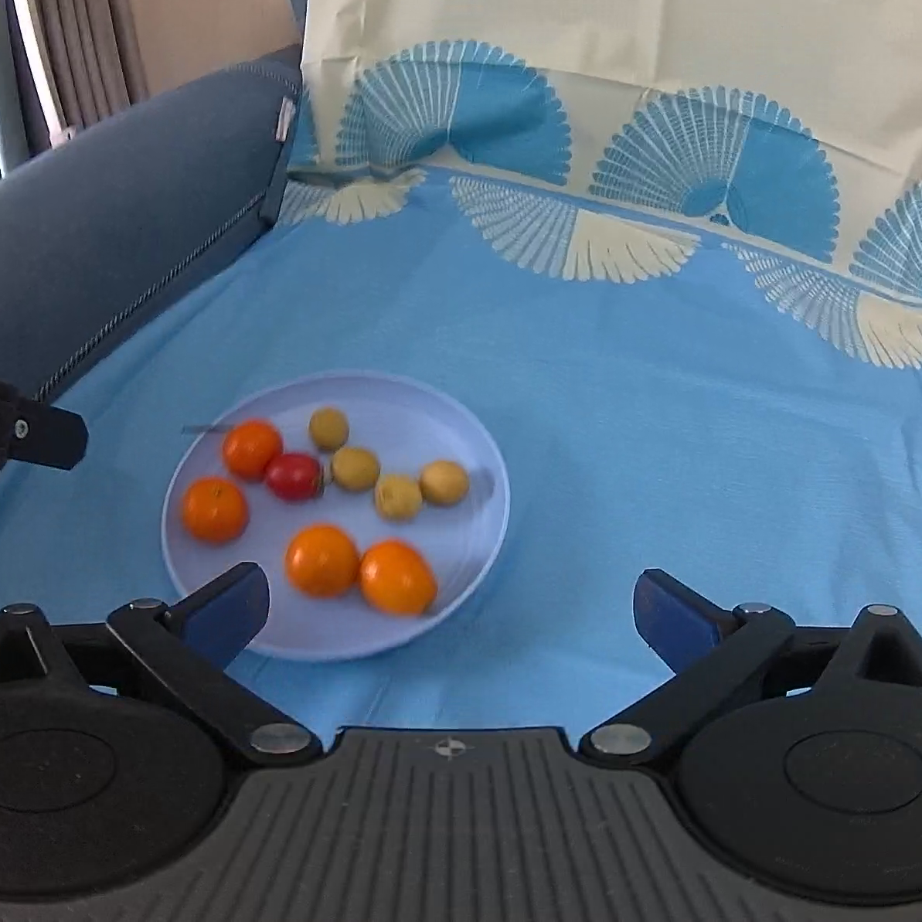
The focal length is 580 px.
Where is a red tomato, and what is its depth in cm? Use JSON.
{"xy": [293, 477], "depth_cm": 31.9}
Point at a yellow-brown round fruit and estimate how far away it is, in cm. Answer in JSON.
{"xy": [443, 480], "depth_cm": 31.5}
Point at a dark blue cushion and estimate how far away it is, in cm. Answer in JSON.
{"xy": [117, 222], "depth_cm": 39.5}
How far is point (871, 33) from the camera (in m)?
0.351
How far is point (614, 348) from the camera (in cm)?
42.5
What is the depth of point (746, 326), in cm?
44.0
